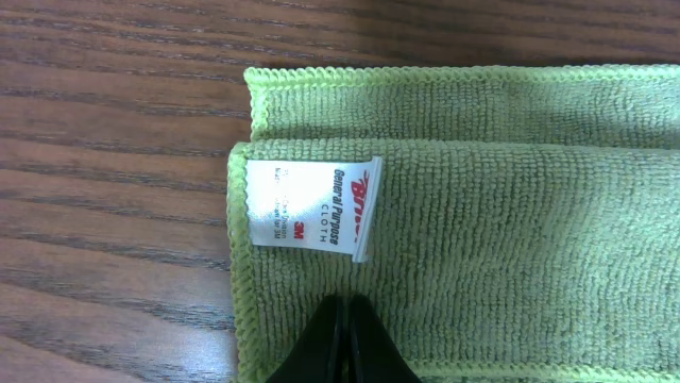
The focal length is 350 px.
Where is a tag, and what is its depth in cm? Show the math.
Pixel: (313, 207)
Opposite edges: (248, 209), (374, 209)
Apparent span = 374 − 248 = 126 px
Real span ≈ 3.2 cm
Depth = focal length × real span ÷ apparent span = 350 × 3.2 ÷ 126 = 8.9 cm
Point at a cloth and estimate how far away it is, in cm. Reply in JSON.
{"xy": [510, 245], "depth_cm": 8.7}
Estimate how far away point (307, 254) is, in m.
0.089
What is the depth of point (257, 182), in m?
0.086
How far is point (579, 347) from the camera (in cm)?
9.1
